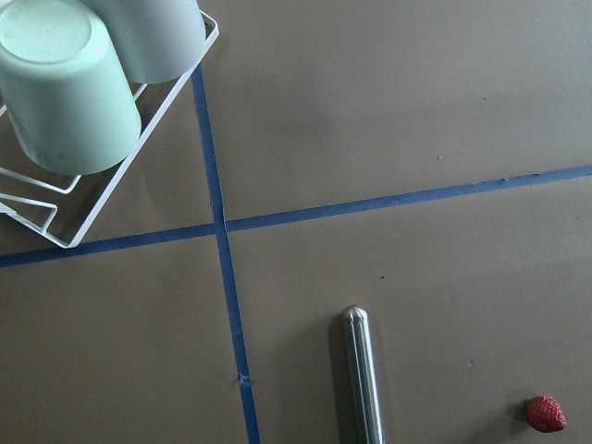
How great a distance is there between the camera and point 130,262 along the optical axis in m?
0.363

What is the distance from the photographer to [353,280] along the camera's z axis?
383 mm

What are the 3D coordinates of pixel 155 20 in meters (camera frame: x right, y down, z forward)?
(-0.080, -0.116, 0.246)

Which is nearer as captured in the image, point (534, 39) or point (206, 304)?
point (206, 304)

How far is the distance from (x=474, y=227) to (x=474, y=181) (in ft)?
0.137

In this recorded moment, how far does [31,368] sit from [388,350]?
30.2cm

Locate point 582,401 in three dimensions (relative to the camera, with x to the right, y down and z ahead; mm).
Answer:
(270, 168, 403)

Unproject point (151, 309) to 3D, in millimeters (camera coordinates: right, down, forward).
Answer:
(-123, 72, 364)

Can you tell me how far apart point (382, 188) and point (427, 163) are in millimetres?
48

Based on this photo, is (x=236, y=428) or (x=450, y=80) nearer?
(x=236, y=428)

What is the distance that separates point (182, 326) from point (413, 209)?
0.228m

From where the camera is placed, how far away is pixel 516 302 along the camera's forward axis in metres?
0.398

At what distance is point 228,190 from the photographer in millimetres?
373

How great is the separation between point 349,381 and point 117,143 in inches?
10.67

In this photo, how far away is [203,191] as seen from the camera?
14.58 inches

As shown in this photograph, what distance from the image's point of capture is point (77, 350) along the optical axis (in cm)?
35.7

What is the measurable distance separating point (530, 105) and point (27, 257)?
1.527ft

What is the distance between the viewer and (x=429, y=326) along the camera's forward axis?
15.33 inches

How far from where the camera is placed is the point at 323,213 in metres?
0.381

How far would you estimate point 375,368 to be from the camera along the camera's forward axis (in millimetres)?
384

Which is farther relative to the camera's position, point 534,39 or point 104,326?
point 534,39
